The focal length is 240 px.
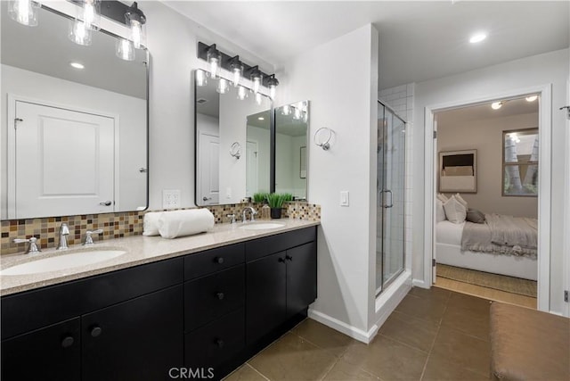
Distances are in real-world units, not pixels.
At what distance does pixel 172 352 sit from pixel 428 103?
3352 millimetres

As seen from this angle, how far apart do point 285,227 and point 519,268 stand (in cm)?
331

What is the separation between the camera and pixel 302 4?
1.65 m

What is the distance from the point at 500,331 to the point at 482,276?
2604 millimetres

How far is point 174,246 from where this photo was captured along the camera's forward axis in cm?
127

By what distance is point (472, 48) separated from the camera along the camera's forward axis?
2166mm

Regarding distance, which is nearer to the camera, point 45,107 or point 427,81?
point 45,107

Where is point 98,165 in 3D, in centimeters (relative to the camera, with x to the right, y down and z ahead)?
(-110, -15, 141)

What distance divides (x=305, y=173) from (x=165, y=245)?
1376 millimetres

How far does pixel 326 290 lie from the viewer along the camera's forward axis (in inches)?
83.4

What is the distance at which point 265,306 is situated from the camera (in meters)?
1.68

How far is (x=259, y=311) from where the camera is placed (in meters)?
1.64

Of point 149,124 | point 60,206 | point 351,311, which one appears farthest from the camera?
point 351,311

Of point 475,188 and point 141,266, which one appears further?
point 475,188

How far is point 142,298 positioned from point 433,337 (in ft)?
7.05

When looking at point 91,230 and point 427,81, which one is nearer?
point 91,230

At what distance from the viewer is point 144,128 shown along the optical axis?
1569mm

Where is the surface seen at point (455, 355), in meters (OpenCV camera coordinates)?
(1.23, 1.19, 1.73)

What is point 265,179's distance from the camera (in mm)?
2488

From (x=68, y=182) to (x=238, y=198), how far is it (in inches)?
47.2

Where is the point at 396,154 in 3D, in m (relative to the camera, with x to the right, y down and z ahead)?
(1.33, -0.42, 2.85)

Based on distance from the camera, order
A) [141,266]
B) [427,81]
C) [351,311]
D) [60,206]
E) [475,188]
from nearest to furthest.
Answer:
[141,266] < [60,206] < [351,311] < [427,81] < [475,188]

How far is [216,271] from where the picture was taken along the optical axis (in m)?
1.37
